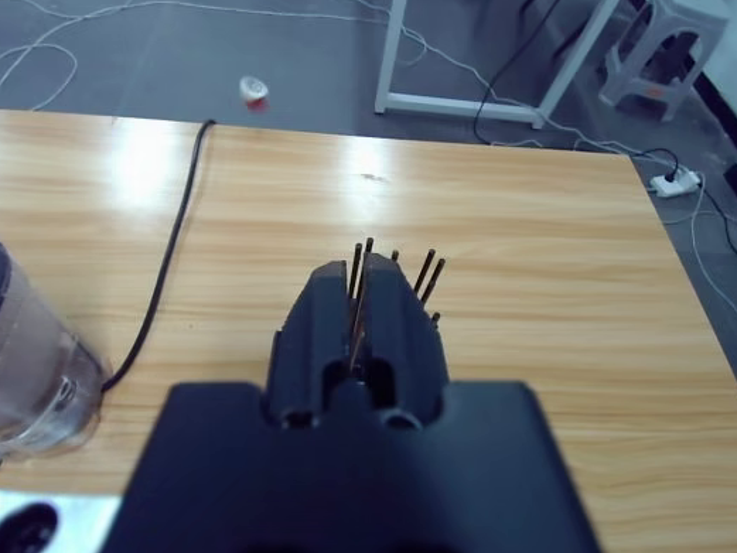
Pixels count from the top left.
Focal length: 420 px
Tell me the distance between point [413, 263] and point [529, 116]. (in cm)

Around 169.0 centimetres

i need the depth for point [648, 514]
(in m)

Around 0.367 metres

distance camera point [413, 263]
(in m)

Around 0.476 metres

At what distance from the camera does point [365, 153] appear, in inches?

Around 22.1 inches

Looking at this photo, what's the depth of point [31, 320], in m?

Around 0.241 metres

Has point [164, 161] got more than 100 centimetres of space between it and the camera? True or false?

False

